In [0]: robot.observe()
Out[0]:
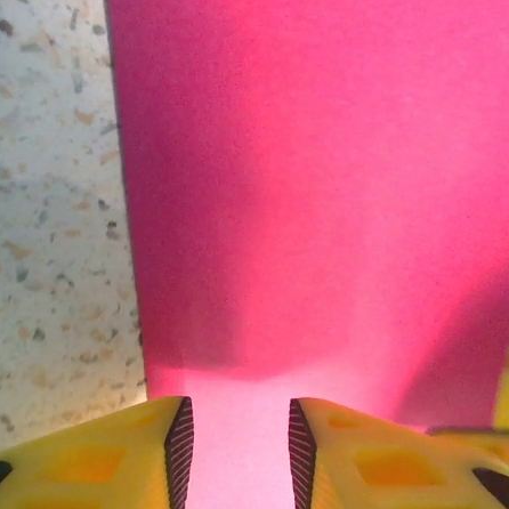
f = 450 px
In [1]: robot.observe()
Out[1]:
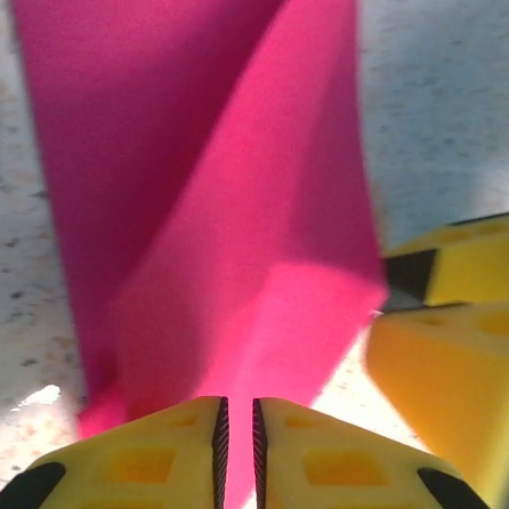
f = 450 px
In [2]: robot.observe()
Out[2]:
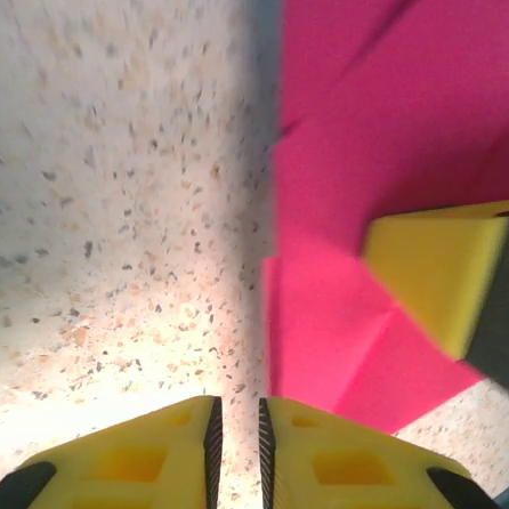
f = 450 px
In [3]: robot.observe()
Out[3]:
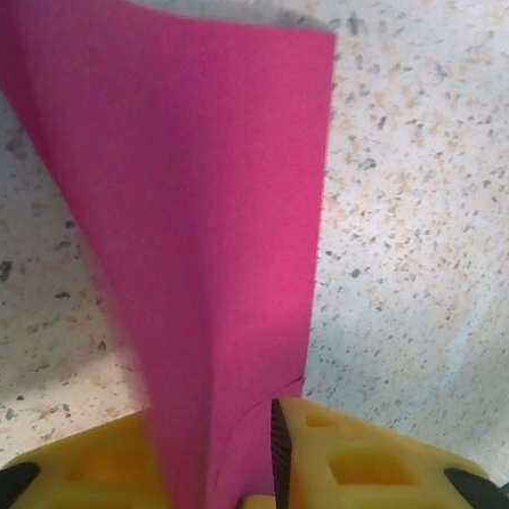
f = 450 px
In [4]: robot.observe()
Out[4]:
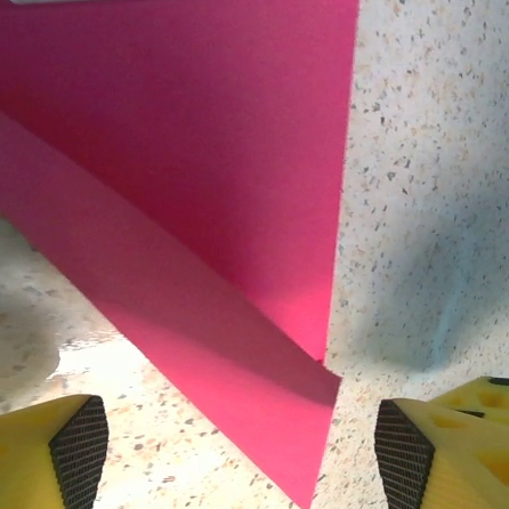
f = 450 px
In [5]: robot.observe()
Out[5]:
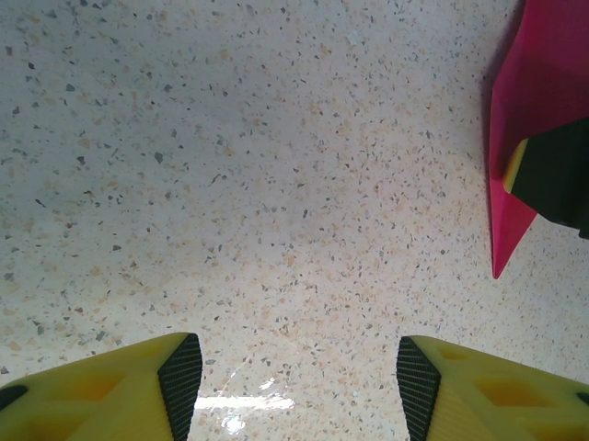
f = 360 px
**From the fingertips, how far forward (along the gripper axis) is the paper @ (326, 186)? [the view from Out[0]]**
Approximately 0.024 metres

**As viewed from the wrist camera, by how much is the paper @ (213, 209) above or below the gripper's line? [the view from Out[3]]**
0.034 metres up

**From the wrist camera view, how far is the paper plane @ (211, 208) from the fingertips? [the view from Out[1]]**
Approximately 0.051 metres

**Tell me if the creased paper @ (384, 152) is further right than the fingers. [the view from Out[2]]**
Yep

